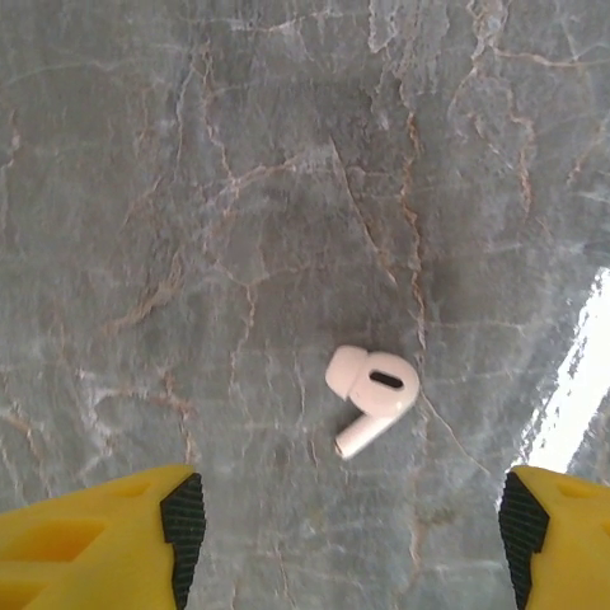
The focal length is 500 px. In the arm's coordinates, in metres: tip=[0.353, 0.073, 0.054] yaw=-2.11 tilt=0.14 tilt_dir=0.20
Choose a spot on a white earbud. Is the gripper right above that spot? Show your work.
White earbud: pixel (380, 381)
Going straight down, the gripper lands at: (362, 412)
Offset right in the image ≈ 0.004 m
Offset up in the image ≈ 0.007 m
Image right, in the arm's axes = (cos(yaw), sin(yaw)) = (cos(-2.11), sin(-2.11)) = (-0.513, -0.858)
Image up, in the arm's axes = (-sin(yaw), cos(yaw)) = (0.858, -0.513)
Move = offset right × image right + offset up × image up = 0.004 × (-0.513, -0.858) + 0.007 × (0.858, -0.513) = (0.004, -0.007) m
New position = tip + move = (0.353, 0.073) + (0.004, -0.007) = (0.357, 0.066) m
Length of the move = √(0.004² + (-0.007)²) = 0.008 m
Lined up (within 0.02 m)? 0.008 < 0.02, so yes
